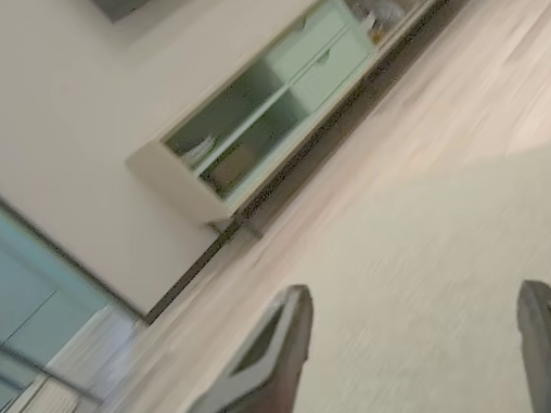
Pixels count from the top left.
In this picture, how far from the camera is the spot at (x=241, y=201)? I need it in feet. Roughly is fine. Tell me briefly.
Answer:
Close to 7ft.
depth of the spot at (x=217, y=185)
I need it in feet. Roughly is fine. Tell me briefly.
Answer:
Maybe 7ft.
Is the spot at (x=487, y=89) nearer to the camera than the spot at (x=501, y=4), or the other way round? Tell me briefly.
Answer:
The spot at (x=487, y=89).
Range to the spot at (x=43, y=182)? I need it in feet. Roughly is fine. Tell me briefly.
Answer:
I'd estimate 7ft.
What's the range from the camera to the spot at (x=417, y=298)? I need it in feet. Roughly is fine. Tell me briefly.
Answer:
It's about 1ft away.
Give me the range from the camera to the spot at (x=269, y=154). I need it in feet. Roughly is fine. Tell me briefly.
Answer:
It's about 7ft away.
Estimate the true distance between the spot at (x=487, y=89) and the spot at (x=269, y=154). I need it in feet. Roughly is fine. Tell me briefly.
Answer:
Somewhere around 3ft.
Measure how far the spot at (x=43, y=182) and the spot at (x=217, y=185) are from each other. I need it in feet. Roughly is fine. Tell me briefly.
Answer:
The distance is about 2ft.
